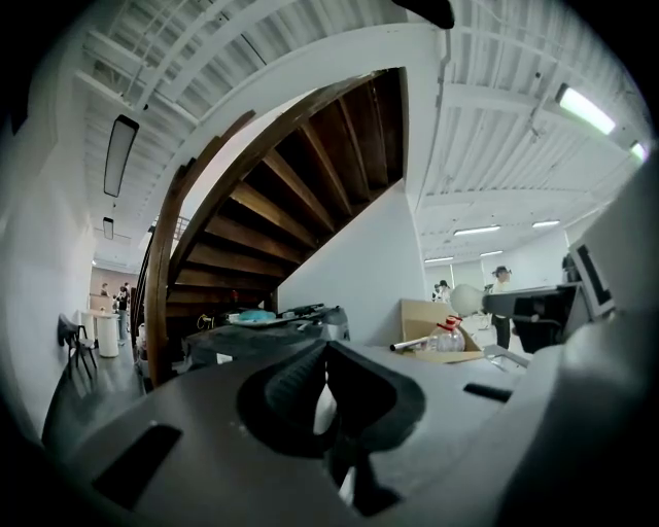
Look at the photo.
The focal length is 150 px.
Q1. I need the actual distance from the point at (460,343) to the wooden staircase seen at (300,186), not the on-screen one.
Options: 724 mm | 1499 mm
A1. 1499 mm

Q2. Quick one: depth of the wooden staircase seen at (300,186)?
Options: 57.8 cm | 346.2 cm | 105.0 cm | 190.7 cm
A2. 105.0 cm

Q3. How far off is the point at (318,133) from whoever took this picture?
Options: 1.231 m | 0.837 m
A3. 0.837 m

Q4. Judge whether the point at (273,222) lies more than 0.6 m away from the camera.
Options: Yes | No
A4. Yes

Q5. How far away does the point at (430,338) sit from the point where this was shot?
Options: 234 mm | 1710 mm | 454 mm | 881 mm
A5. 881 mm

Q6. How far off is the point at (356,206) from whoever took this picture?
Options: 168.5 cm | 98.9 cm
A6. 168.5 cm

